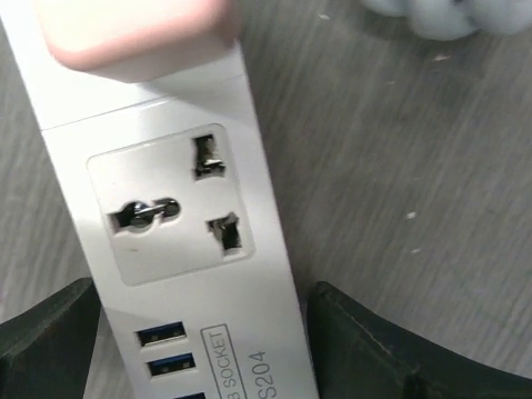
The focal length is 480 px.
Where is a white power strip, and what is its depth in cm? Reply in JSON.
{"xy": [153, 142], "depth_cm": 10.7}
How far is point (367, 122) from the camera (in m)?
0.14
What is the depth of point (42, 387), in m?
0.10
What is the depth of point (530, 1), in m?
0.09
